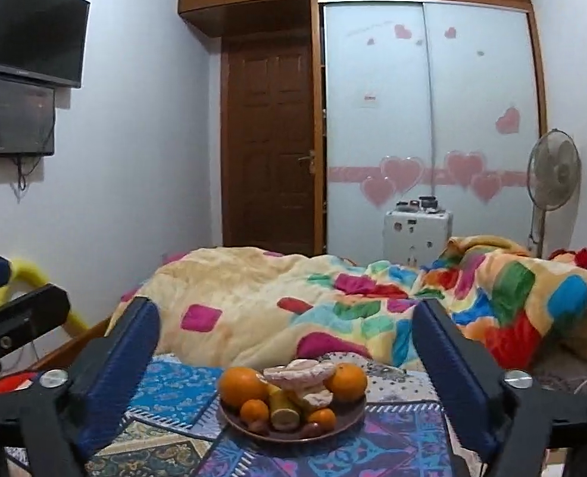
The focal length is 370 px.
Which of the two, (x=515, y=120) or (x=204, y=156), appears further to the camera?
(x=204, y=156)

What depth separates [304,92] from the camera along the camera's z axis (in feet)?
9.215

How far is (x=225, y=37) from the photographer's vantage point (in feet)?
9.357

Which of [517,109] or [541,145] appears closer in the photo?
[541,145]

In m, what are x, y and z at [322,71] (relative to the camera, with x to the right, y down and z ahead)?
(0.190, -1.063, 2.179)

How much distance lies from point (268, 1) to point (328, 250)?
5.765ft

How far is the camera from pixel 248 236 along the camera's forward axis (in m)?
3.131

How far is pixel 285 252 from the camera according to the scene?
3067 mm

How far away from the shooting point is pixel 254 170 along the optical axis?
301.9cm

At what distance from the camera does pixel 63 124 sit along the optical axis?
1378mm

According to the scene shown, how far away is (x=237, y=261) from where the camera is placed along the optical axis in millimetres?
1169

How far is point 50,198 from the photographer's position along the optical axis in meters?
1.348

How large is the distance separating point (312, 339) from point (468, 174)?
72.23 inches

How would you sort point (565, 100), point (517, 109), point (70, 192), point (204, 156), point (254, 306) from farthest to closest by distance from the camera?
point (204, 156), point (517, 109), point (565, 100), point (70, 192), point (254, 306)

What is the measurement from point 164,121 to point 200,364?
197.5 centimetres

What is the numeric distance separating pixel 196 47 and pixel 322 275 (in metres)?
2.360

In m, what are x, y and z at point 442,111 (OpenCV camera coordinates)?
(0.939, -0.779, 2.072)

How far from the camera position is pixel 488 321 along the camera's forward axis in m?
0.739

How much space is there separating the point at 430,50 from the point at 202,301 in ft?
6.756

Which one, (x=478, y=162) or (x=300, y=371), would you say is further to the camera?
(x=478, y=162)

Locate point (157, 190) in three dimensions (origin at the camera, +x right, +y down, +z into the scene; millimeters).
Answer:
(-884, -305, 2270)

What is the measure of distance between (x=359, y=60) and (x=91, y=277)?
79.73 inches

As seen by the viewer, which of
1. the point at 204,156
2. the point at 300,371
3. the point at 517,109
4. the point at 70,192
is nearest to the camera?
the point at 300,371
